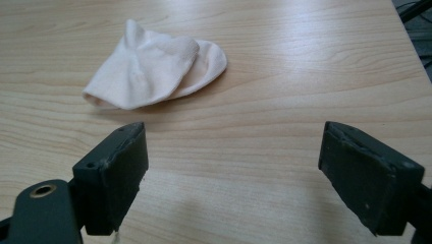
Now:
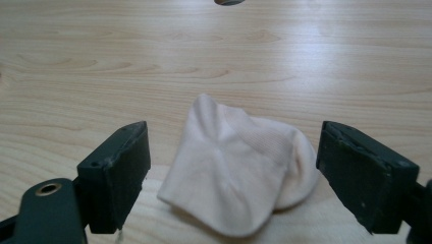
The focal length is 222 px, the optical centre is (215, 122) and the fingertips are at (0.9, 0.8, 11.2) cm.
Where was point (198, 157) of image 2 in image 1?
[118, 62]
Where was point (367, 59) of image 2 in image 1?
out of view
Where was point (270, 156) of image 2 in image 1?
[177, 54]
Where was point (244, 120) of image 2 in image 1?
[165, 38]
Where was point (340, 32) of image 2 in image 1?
out of view
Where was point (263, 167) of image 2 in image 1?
[172, 63]
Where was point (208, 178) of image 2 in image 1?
[123, 74]
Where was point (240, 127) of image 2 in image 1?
[159, 40]
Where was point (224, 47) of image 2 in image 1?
out of view
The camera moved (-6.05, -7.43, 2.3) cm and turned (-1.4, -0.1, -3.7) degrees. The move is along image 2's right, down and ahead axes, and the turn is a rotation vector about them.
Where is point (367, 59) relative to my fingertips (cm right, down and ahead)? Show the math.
In image 1: out of view, so can't triangulate
Estimated depth ≈ 20.5 cm
Right of the camera ≈ 14.2 cm
Down from the camera ≈ -5.9 cm
Offset = (right, down, depth) - fingertips = (14.2, -5.9, 20.5) - (0.9, 0.8, 11.2) = (13.3, -6.7, 9.3) cm
Would closing now pinch that exact spot? no
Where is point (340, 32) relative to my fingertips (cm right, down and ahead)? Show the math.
In image 1: out of view, so can't triangulate
Estimated depth ≈ 23.4 cm
Right of the camera ≈ 13.4 cm
Down from the camera ≈ -9.7 cm
Offset = (right, down, depth) - fingertips = (13.4, -9.7, 23.4) - (0.9, 0.8, 11.2) = (12.5, -10.5, 12.2) cm
Would closing now pinch that exact spot? no
